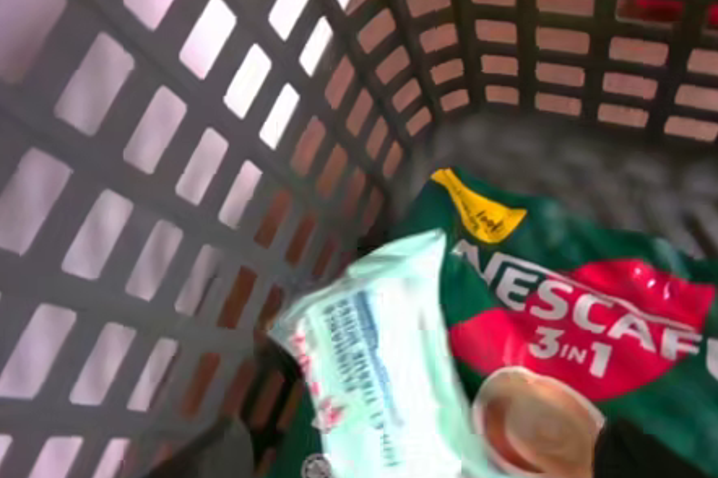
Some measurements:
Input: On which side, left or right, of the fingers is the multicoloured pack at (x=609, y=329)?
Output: right
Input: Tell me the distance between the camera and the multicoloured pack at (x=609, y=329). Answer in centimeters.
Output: 21.2
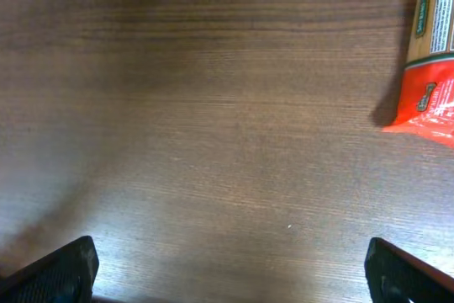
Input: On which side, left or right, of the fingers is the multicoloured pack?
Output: right
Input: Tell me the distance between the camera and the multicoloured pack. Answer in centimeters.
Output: 21.0
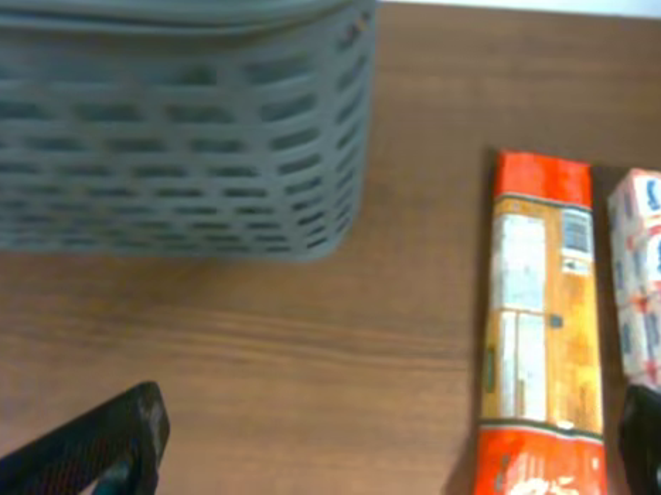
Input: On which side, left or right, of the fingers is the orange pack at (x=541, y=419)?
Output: right
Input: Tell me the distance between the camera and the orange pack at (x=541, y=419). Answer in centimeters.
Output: 30.4
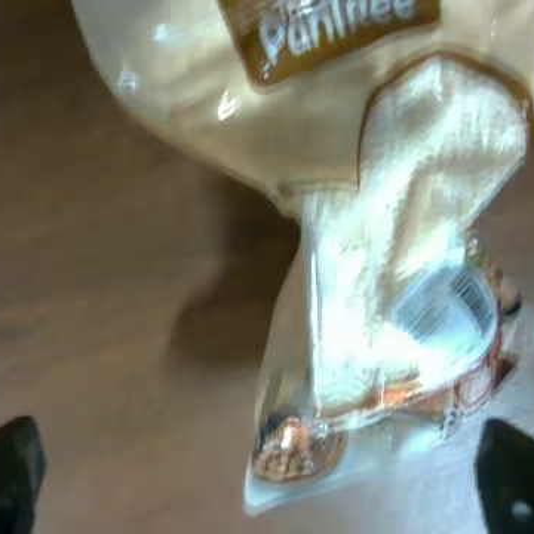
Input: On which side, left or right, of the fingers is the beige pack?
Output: right
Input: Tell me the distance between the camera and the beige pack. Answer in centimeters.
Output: 15.8
